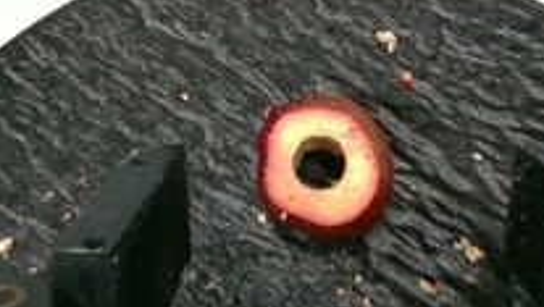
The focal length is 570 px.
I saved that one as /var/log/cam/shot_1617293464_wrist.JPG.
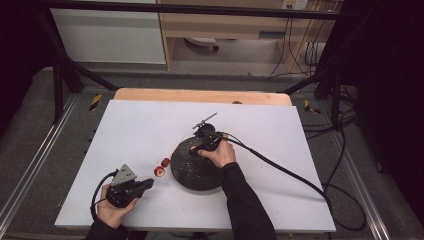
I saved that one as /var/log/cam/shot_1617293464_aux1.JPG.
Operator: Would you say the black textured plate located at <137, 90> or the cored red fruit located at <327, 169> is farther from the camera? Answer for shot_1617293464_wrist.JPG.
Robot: The black textured plate
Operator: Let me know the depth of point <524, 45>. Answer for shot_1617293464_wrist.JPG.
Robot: 12.4 cm
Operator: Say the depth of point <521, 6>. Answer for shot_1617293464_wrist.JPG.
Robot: 12.4 cm
